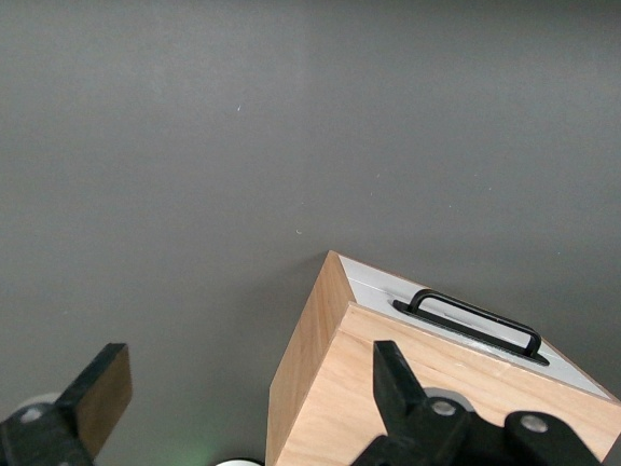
| the black handle at <411, 309> lateral side vs the fingertips | Right. |
| approach-axis distance from fingertips to the black handle at <411, 309> | 12.8 inches. |
